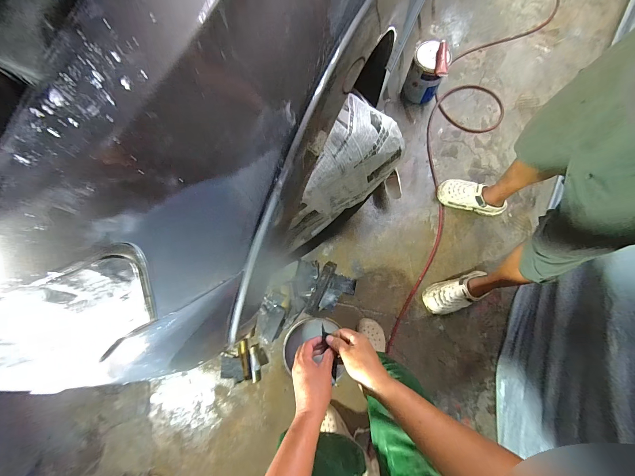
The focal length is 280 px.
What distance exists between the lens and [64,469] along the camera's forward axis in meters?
1.254

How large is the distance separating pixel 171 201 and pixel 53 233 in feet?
0.344

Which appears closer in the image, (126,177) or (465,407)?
(126,177)

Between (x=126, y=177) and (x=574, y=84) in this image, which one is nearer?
(x=126, y=177)

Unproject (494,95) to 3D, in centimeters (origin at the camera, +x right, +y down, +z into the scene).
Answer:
(94.6, -76.2, 149.4)

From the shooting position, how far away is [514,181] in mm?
1062

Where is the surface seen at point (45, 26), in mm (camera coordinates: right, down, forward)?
(-276, -215, 283)

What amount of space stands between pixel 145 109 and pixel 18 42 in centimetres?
17.3

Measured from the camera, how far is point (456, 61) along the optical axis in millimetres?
1562

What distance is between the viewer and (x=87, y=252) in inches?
11.36

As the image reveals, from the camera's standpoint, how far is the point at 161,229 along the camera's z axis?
1.024 ft

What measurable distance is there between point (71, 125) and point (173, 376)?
1322 mm

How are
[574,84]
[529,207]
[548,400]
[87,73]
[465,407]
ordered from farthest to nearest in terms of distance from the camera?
[529,207] > [465,407] > [548,400] > [574,84] > [87,73]

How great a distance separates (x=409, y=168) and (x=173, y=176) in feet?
4.077

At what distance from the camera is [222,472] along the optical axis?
119.2cm

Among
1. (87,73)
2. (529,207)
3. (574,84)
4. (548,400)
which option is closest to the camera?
(87,73)

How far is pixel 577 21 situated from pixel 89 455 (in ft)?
10.868

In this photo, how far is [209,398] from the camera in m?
1.227

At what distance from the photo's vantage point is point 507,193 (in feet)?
3.713

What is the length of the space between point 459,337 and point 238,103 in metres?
1.298

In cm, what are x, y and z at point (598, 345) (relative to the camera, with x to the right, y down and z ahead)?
(86.0, 33.0, 85.5)

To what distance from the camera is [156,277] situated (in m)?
0.347

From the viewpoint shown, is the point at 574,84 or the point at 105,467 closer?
the point at 574,84
